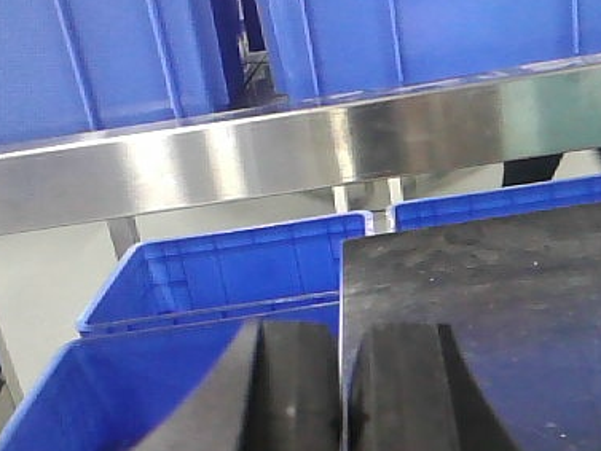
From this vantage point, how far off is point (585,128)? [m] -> about 0.548 meters
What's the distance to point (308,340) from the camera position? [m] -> about 0.113 meters
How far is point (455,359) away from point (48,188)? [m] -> about 0.531 meters
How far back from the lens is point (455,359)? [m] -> about 0.106 meters
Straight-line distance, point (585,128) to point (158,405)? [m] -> about 0.758 meters
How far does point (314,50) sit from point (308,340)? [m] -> about 0.509 meters
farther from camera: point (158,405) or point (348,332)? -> point (158,405)
